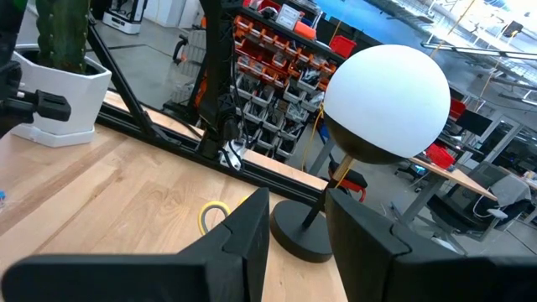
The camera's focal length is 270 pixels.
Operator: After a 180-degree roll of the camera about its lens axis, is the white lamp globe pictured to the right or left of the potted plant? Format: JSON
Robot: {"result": "left"}
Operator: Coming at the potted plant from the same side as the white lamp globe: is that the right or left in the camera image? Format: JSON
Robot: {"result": "right"}
